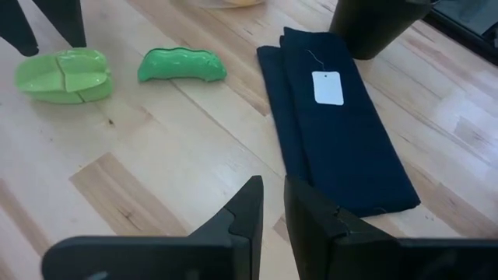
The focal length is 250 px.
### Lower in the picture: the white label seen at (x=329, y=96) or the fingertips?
The fingertips.

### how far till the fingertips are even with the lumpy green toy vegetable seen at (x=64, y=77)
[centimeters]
About 12.5 centimeters.

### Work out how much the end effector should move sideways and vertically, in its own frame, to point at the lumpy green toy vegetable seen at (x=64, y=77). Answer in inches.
6.7 inches to the left / 1.2 inches up.

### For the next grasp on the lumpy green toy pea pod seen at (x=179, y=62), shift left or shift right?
Left.

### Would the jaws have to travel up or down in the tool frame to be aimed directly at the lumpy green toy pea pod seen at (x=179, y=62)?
Up.

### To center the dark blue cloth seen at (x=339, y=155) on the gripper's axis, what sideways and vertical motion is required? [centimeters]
8.3 centimeters to the right / 5.0 centimeters down.

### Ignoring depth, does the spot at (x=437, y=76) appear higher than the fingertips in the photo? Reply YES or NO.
YES.

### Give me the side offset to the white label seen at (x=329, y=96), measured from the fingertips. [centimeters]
8.4 centimeters to the right.

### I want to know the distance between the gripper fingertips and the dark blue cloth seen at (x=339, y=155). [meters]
About 0.176 meters.

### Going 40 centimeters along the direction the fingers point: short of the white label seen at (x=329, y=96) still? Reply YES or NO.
NO.

